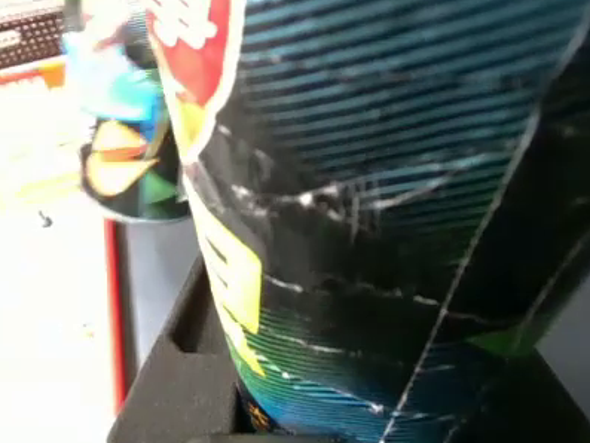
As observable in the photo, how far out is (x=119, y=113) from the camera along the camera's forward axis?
0.185 m

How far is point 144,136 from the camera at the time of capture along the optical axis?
0.193 meters

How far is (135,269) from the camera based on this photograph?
279 millimetres

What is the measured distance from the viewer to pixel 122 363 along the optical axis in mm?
244
